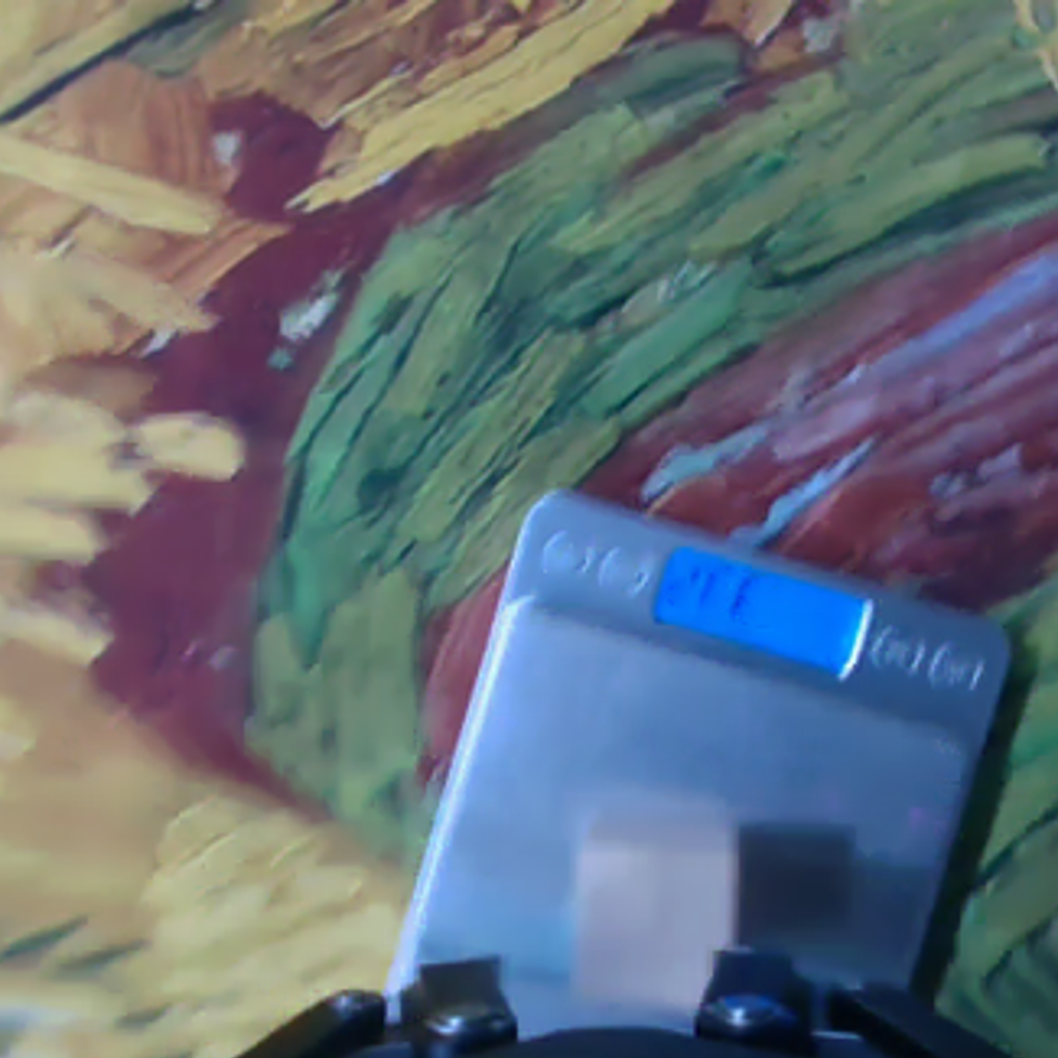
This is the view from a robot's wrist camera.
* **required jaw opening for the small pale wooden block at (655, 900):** 3.1 centimeters
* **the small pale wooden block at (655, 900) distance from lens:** 28.0 centimeters
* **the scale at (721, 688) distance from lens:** 30.7 centimeters
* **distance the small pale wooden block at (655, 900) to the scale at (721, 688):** 4.9 centimeters
